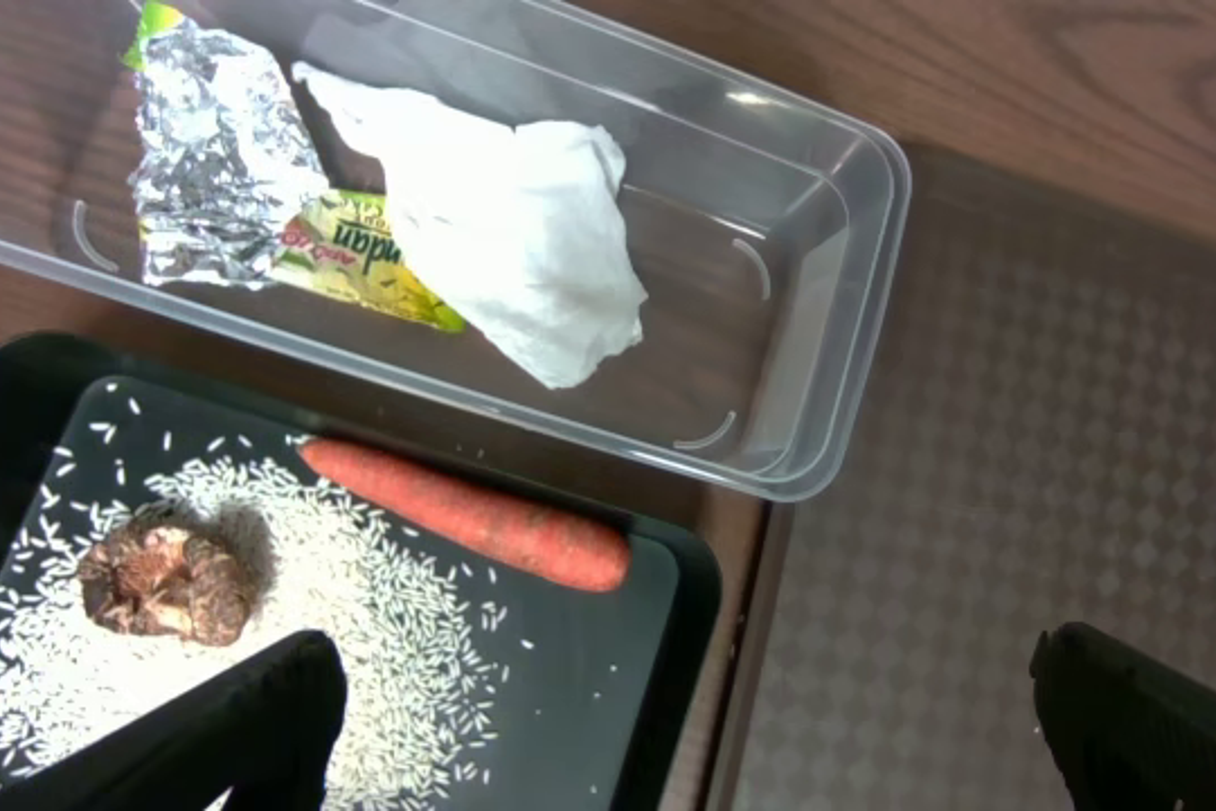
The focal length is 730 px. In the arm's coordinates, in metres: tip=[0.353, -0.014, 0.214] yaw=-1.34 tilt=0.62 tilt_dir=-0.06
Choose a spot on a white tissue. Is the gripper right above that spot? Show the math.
White tissue: at (503, 217)
Where the gripper would land: (589, 557)
Gap right in the picture ≈ -0.039 m
Gap up in the picture ≈ 0.132 m
Picture right, in the arm's axes = (cos(yaw), sin(yaw)) = (cos(-1.34), sin(-1.34)) = (0.229, -0.973)
Picture up, in the arm's axes = (-sin(yaw), cos(yaw)) = (0.973, 0.229)
Move = gap right · picture right + gap up · picture up = -0.039 · (0.229, -0.973) + 0.132 · (0.973, 0.229) = (0.120, 0.068) m
Goal = tip + move = (0.353, -0.014) + (0.120, 0.068) = (0.473, 0.054) m
Length of the move = √(0.120² + 0.068²) = 0.138 m
Lined up (within 0.02 m)? 0.138 ≥ 0.02, so no
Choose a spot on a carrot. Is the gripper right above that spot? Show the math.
Carrot: at (548, 541)
Where the gripper would land: (589, 557)
Gap right in the picture ≈ -0.016 m
Gap up in the picture ≈ 0.006 m
Picture right, in the arm's axes = (cos(yaw), sin(yaw)) = (cos(-1.34), sin(-1.34)) = (0.229, -0.973)
Picture up, in the arm's axes = (-sin(yaw), cos(yaw)) = (0.973, 0.229)
Move = gap right · picture right + gap up · picture up = -0.016 · (0.229, -0.973) + 0.006 · (0.973, 0.229) = (0.002, 0.017) m
Goal = tip + move = (0.353, -0.014) + (0.002, 0.017) = (0.355, 0.003) m
Length of the move = √(0.002² + 0.017²) = 0.017 m
Lined up (within 0.02 m)? 0.017 < 0.02, so yes
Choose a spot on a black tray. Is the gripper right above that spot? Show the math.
Black tray: at (593, 701)
Where the gripper would land: (589, 557)
Gap right in the picture ≈ 0.005 m
Gap up in the picture ≈ -0.062 m
Picture right, in the arm's axes = (cos(yaw), sin(yaw)) = (cos(-1.34), sin(-1.34)) = (0.229, -0.973)
Picture up, in the arm's axes = (-sin(yaw), cos(yaw)) = (0.973, 0.229)
Move = gap right · picture right + gap up · picture up = 0.005 · (0.229, -0.973) + (-0.062) · (0.973, 0.229) = (-0.059, -0.019) m
Goal = tip + move = (0.353, -0.014) + (-0.059, -0.019) = (0.294, -0.033) m
Length of the move = √((-0.059)² + (-0.019)²) = 0.062 m
Lined up (within 0.02 m)? 0.062 ≥ 0.02, so no
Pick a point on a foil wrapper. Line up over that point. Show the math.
Foil wrapper: at (228, 179)
Where the gripper would land: (589, 557)
Gap right in the picture ≈ -0.144 m
Gap up in the picture ≈ 0.144 m
Picture right, in the arm's axes = (cos(yaw), sin(yaw)) = (cos(-1.34), sin(-1.34)) = (0.229, -0.973)
Picture up, in the arm's axes = (-sin(yaw), cos(yaw)) = (0.973, 0.229)
Move = gap right · picture right + gap up · picture up = -0.144 · (0.229, -0.973) + 0.144 · (0.973, 0.229) = (0.107, 0.173) m
Goal = tip + move = (0.353, -0.014) + (0.107, 0.173) = (0.460, 0.159) m
Length of the move = √(0.107² + 0.173²) = 0.203 m
Lined up before moving (within 0.02 m)? 0.203 ≥ 0.02, so no
